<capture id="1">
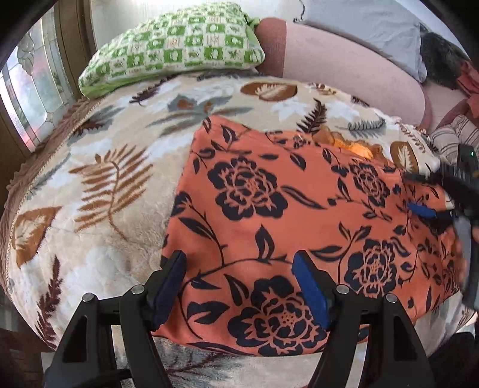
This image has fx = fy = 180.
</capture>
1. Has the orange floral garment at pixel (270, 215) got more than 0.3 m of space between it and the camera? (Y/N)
N
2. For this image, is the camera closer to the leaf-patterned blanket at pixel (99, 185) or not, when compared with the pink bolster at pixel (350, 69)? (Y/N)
Y
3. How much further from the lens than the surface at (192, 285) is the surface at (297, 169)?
0.081 m, approximately.
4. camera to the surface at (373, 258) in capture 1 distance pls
0.137 m, roughly.
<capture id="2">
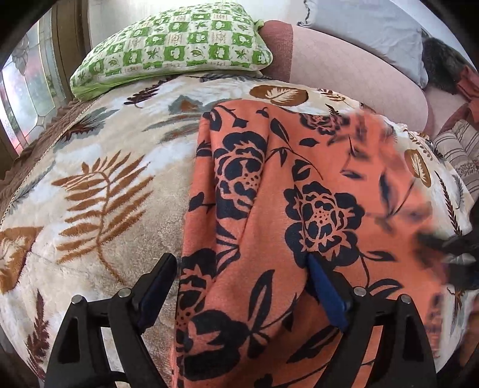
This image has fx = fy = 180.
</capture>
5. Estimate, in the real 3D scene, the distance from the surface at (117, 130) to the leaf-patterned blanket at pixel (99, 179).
Approximately 0.109 m.
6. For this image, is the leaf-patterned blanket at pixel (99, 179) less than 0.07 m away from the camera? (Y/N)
N
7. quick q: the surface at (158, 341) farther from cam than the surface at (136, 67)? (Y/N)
N
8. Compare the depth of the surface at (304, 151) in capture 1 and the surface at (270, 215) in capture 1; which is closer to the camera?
The surface at (270, 215) in capture 1 is nearer.
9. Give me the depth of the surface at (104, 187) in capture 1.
I'd estimate 0.194 m.
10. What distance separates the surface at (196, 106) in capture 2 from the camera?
0.265 m.
